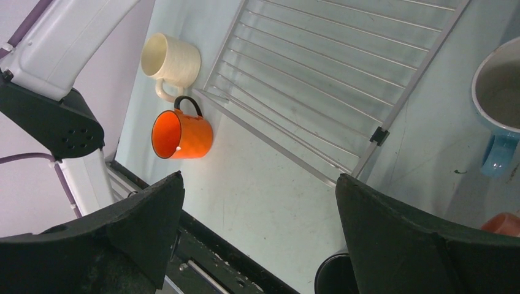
Operator: In a depth map where nearer surfaces are rendered brighter, which of the cup or the cream mug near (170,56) would appear brighter? Return JSON.
Robot: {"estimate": "the cup"}
Operator: If depth keying removed only the more distant of the cream mug and the cup, would the cup stay in the picture? Return JSON.
Robot: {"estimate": "yes"}
Operator: To increase the gap between the cup and the cream mug by moving only the cup, do I sweep it left or right in the image? Return JSON.
Robot: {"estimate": "right"}
Operator: After a quarter turn clockwise, is the cup above or below the cream mug? Return JSON.
Robot: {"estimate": "below"}
